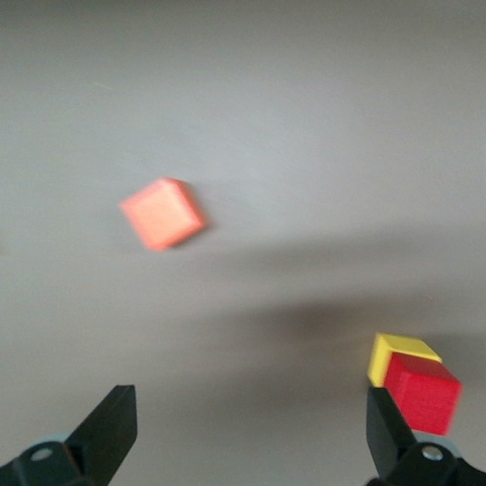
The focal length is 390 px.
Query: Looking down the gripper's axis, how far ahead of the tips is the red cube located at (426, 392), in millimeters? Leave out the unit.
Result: 153
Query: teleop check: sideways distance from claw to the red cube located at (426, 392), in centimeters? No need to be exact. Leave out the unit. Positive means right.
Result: +13
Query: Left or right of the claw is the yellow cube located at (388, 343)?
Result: right
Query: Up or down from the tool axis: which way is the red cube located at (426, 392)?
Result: down
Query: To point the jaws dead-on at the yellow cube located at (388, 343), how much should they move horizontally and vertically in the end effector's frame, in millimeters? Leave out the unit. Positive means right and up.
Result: [+118, -51]
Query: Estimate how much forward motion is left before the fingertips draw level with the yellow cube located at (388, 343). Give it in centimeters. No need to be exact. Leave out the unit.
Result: 22
